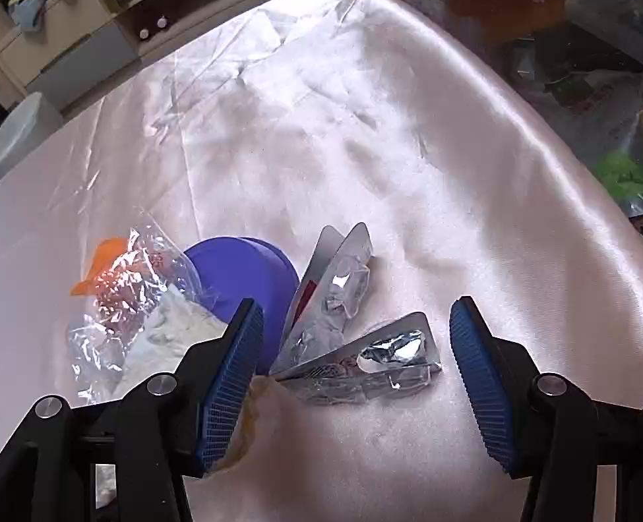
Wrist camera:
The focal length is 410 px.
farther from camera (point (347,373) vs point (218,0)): point (218,0)
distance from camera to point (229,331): 0.105 meters
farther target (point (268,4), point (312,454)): point (268,4)
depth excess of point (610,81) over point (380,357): 0.121 meters
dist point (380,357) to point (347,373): 0.012 meters
